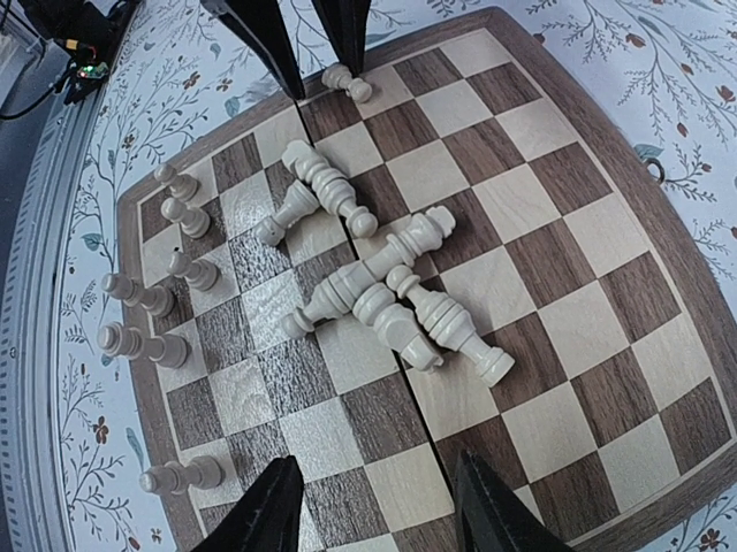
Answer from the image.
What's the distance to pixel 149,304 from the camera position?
17.8 cm
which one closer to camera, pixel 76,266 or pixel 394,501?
pixel 394,501
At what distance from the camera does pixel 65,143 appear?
32.9 cm
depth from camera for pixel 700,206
15.8 cm
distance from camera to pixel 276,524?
7.4 cm
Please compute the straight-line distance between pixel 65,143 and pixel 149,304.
31.6 cm
